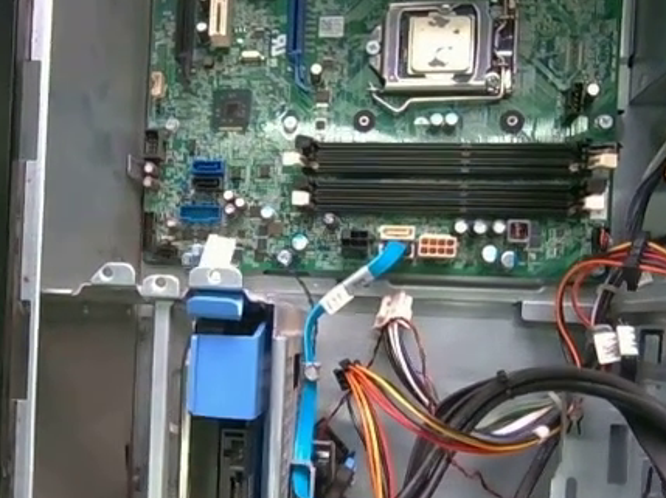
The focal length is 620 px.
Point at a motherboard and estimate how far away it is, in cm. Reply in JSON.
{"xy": [353, 98], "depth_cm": 33.3}
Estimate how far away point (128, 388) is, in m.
0.35
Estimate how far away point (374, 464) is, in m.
0.27
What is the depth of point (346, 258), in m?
0.33
